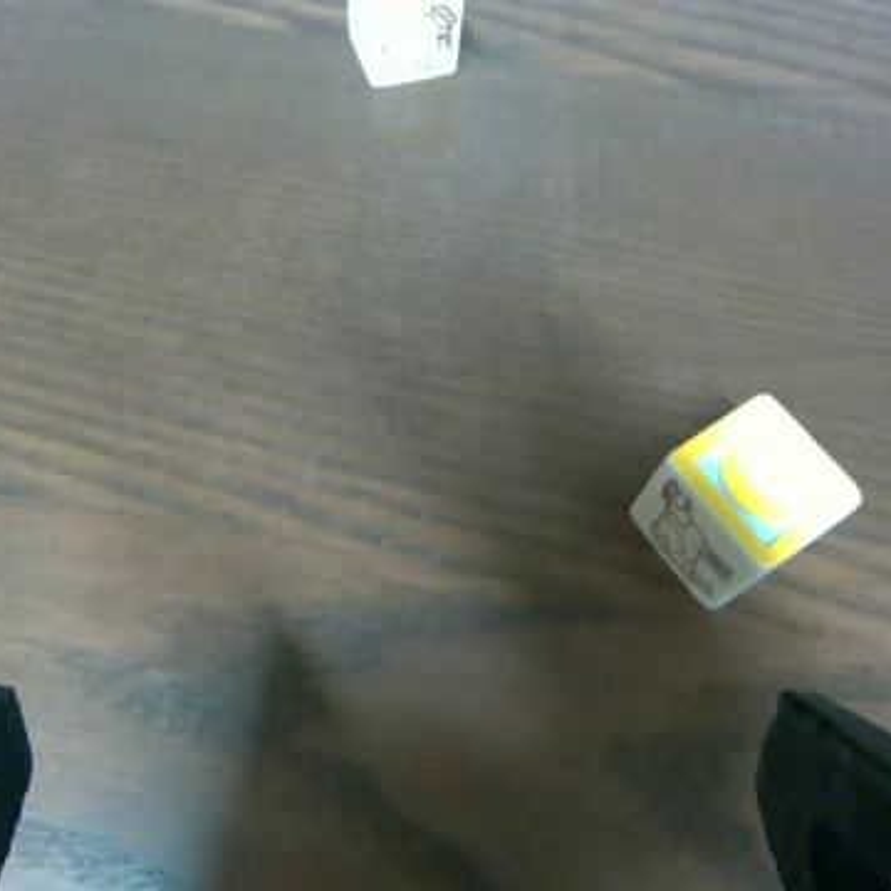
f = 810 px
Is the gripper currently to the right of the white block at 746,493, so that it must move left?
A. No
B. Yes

A

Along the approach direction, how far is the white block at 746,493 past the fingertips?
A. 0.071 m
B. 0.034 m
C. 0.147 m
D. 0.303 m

A

